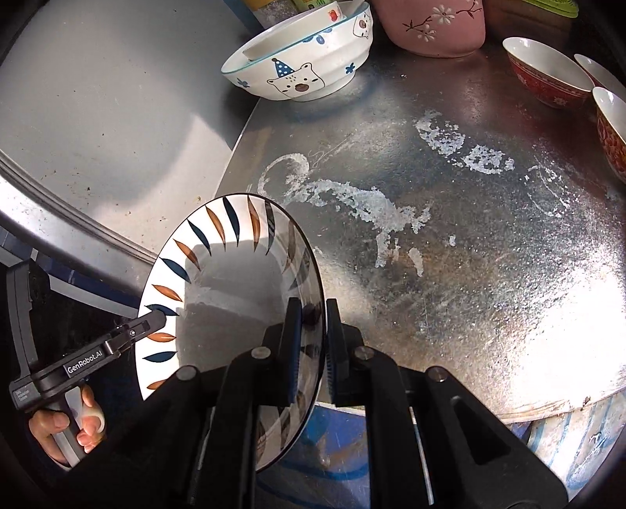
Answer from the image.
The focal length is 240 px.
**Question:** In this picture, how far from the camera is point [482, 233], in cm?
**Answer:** 12.1

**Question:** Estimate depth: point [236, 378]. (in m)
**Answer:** 0.066

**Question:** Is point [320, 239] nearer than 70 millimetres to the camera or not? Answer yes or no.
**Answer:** no

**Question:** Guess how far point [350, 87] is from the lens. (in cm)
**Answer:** 23.7

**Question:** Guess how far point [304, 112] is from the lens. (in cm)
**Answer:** 25.3

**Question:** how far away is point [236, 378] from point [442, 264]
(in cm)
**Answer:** 12.3

